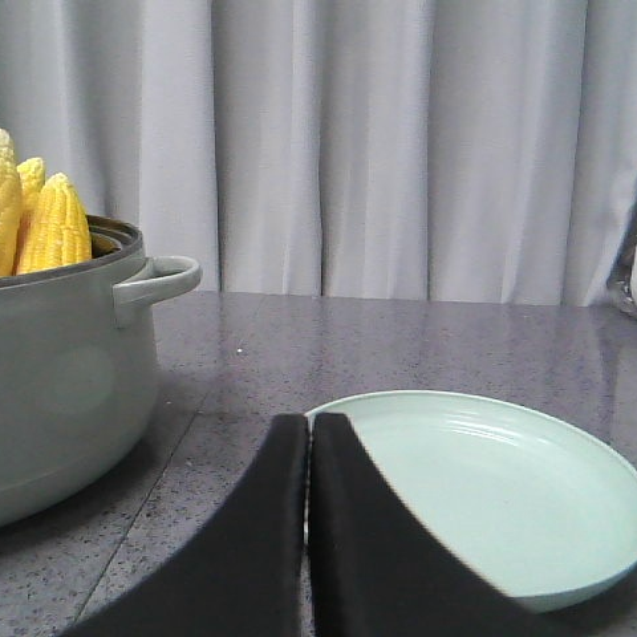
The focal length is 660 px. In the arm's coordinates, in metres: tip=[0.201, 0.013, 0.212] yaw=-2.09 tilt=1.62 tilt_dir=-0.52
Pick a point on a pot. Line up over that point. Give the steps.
Pot: at (7, 400)
Where the gripper would land: below the image
Offset right in the image ≈ -0.130 m
Offset up in the image ≈ 0.171 m
Image right, in the arm's axes = (cos(yaw), sin(yaw)) = (cos(-2.09), sin(-2.09)) = (-0.496, -0.868)
Image up, in the arm's axes = (-sin(yaw), cos(yaw)) = (0.868, -0.496)
Move = offset right * image right + offset up * image up = -0.130 * (-0.496, -0.868) + 0.171 * (0.868, -0.496) = (0.213, 0.028) m
Goal = tip + move = (0.201, 0.013) + (0.213, 0.028) = (0.414, 0.041) m
Distance to move = sqrt(0.213^2 + 0.028^2) = 0.215 m
Already lined up (within 0.02 m)? 0.215 >= 0.02, so no
